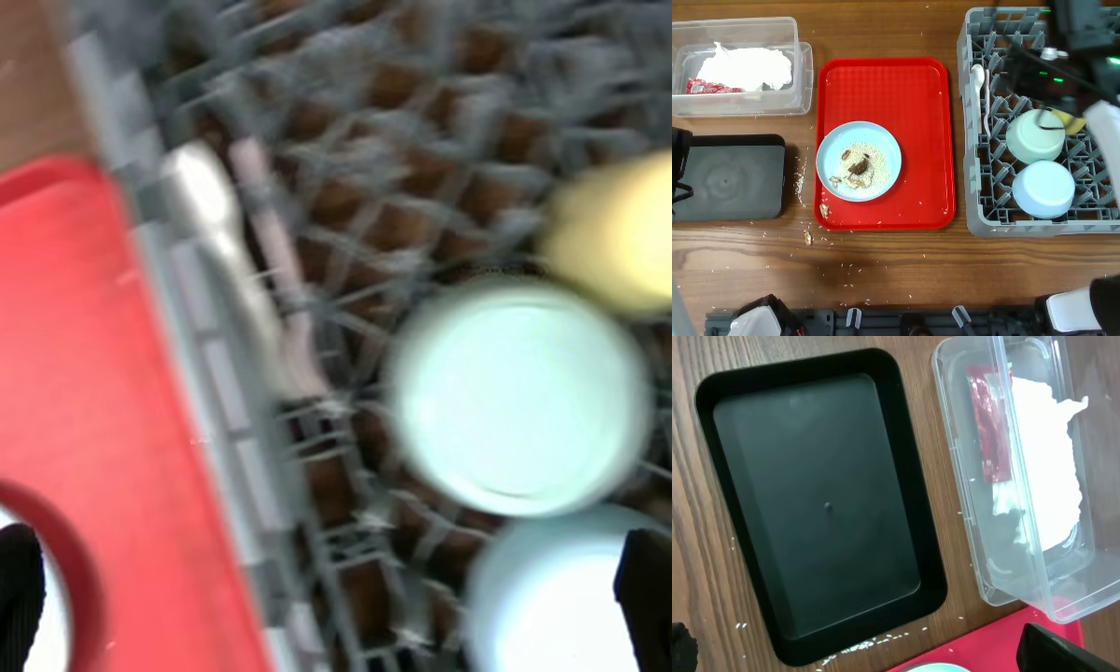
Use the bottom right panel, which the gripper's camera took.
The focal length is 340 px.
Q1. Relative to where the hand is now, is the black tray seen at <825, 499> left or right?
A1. left

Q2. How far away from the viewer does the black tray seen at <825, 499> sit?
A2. approximately 35.0 cm

